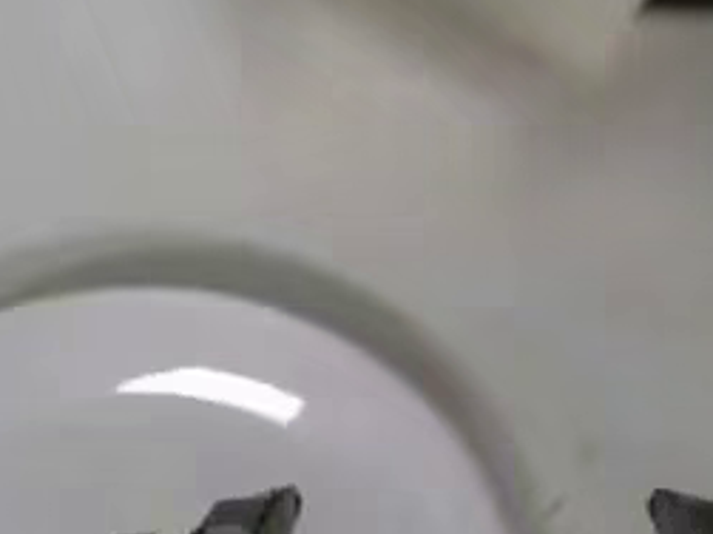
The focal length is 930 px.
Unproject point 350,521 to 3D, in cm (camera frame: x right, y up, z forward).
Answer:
(-0.2, -10.8, 39.3)

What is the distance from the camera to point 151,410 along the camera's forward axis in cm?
38.1

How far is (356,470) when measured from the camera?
390 mm

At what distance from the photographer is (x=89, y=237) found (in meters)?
0.392

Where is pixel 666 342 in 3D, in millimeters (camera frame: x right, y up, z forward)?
(148, -36, 433)

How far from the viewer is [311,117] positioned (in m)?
0.411

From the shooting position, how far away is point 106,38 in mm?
399

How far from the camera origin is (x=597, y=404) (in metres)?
0.425

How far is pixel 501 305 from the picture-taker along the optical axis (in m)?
0.420

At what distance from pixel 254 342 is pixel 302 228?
0.058 metres

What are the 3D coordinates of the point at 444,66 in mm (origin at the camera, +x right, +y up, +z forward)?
(41, 91, 424)

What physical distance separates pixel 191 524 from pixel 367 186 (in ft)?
0.528

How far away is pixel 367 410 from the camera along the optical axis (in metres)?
0.384

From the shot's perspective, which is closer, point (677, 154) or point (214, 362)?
point (214, 362)

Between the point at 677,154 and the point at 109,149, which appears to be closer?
the point at 109,149

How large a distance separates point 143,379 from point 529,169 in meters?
0.194

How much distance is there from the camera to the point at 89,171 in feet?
1.291

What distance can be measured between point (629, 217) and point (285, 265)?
0.164 meters

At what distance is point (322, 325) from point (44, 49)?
16.1cm

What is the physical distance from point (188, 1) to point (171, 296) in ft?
0.423
